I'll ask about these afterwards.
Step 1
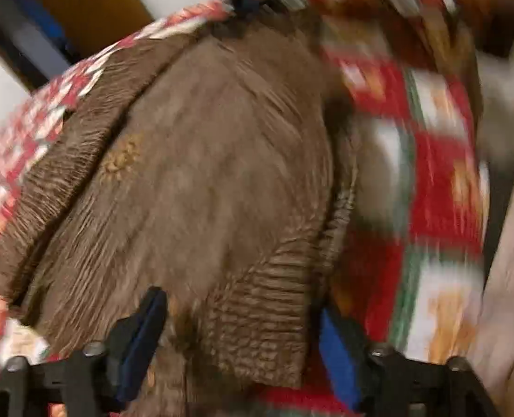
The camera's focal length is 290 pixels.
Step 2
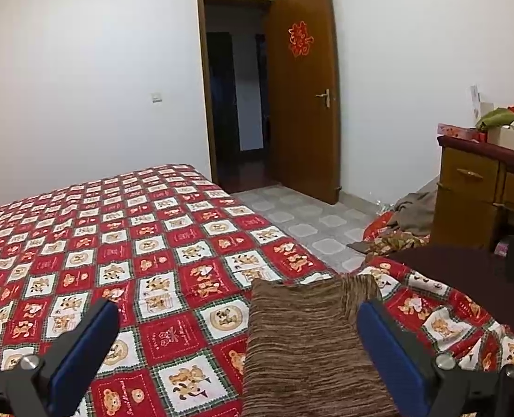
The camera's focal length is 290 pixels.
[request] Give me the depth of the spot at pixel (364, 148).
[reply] 2132 mm
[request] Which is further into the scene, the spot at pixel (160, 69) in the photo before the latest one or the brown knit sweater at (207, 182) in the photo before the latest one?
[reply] the spot at pixel (160, 69) in the photo before the latest one
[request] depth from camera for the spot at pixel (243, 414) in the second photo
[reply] 264 mm
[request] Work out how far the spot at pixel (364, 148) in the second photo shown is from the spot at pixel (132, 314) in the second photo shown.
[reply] 2110 mm
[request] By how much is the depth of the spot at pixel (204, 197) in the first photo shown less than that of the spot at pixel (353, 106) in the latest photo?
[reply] 1937 mm
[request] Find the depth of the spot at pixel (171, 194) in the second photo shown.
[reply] 1026 mm
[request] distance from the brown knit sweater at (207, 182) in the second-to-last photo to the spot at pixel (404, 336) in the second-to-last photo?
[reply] 137 mm
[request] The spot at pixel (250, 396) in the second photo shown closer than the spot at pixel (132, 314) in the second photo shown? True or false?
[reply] true
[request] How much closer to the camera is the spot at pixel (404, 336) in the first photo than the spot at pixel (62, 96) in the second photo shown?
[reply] 1656 mm
